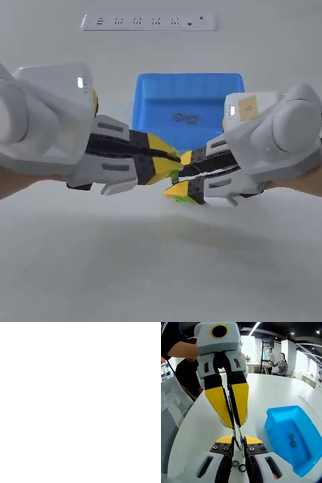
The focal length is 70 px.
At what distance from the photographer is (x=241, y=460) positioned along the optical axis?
105 millimetres

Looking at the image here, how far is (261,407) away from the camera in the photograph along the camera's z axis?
0.242m

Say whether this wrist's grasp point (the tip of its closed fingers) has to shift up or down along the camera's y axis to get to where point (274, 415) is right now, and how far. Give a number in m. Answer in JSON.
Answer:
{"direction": "up", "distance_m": 0.033}

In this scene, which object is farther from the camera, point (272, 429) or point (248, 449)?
point (272, 429)

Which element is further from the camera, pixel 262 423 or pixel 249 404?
pixel 249 404

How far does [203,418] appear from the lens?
0.644 feet

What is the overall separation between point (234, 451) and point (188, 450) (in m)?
0.115

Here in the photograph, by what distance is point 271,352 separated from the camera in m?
1.431

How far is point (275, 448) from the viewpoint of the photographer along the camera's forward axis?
111 millimetres

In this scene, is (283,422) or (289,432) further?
(283,422)

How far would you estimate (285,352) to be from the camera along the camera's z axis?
2.597m

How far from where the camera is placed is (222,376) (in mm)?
611

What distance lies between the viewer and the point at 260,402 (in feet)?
0.879

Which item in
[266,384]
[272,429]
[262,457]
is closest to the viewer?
[262,457]

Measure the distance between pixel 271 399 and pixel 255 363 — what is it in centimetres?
254.1

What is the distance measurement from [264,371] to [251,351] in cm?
208.2

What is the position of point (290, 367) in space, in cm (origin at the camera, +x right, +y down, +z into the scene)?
(161.5, -114.8, 168.3)

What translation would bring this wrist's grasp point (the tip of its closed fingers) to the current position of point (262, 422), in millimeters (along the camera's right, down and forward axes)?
(60, -9, 64)

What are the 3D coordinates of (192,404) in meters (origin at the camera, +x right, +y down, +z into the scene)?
(-0.217, 0.007, 0.262)

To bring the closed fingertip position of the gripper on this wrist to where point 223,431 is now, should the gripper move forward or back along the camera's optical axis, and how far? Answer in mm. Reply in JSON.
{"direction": "forward", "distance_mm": 38}

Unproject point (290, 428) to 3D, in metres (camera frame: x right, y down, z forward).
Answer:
(0.143, 0.074, 0.159)

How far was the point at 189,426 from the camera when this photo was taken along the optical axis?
164mm

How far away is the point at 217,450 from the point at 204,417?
0.537 ft

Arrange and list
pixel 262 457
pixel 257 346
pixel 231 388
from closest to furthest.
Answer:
pixel 262 457, pixel 231 388, pixel 257 346

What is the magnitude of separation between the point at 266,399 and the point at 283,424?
0.140 metres

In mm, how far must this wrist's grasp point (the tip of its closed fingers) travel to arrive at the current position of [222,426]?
72

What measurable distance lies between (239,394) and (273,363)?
7.440 feet
